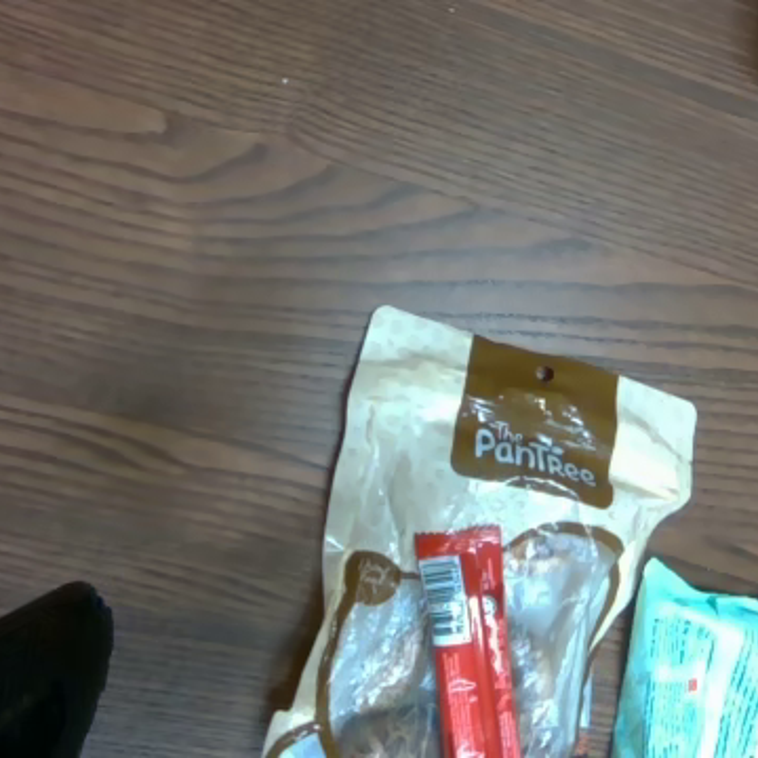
[request] From the camera's view, which side of the pouch faces away from the teal packet near (702, 672), right or left, so a sideways reach there won't hit the teal packet near (702, 672)?
[reply] left
[request] After mirroring the image left-to-right, is the pouch on the right or left side?
[reply] left
[request] With scissors working down from the picture's top, which of the pouch or the teal packet near (702, 672) do they reach first?
[reply] the pouch
[request] Scanning the photo from top to bottom, which of the teal packet near (702, 672) or the pouch would you reach last?
[reply] the teal packet
